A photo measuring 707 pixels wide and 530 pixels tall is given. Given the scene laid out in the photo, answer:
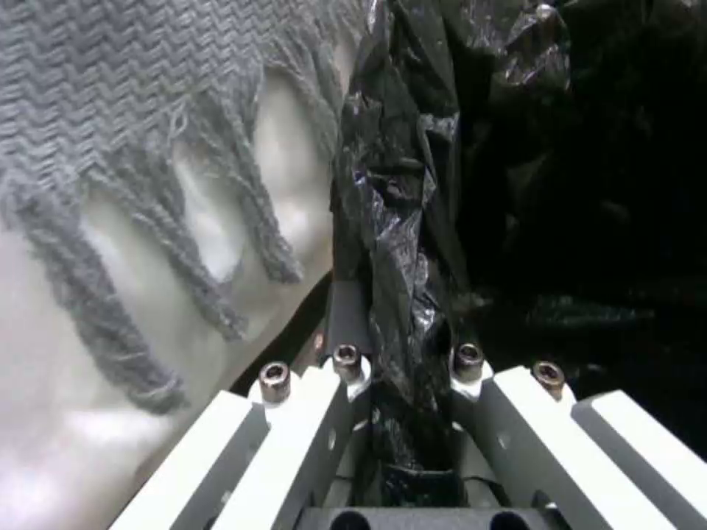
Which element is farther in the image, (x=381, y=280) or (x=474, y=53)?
(x=474, y=53)

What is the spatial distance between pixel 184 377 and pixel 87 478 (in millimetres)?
54

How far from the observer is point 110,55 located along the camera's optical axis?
0.150 m

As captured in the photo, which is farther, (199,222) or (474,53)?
(199,222)

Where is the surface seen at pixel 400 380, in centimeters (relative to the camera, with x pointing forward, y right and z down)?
(10.6, 1.3, 2.5)

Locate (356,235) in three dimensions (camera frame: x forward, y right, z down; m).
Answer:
(0.125, 0.000, -0.009)

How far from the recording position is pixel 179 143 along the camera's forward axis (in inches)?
6.78

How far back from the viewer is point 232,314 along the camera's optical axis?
19.3 centimetres

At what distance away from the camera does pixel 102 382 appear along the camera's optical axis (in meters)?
0.169

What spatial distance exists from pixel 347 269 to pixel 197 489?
71 millimetres

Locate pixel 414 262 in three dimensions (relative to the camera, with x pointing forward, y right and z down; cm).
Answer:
(11.3, 1.8, -0.2)

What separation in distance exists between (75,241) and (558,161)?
20.9 centimetres

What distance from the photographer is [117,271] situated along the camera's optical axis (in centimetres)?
15.8

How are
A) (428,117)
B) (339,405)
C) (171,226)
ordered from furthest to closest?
1. (171,226)
2. (428,117)
3. (339,405)

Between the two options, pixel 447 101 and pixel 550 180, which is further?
pixel 550 180

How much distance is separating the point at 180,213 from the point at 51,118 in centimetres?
5.4

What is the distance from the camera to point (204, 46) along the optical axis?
6.82 inches

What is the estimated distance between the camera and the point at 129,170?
0.156m

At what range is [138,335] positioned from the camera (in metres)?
0.170

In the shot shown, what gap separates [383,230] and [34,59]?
14.3 centimetres

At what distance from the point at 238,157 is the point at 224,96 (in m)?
0.024

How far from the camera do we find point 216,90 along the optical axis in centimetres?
18.1

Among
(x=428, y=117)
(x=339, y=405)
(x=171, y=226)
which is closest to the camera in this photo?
(x=339, y=405)
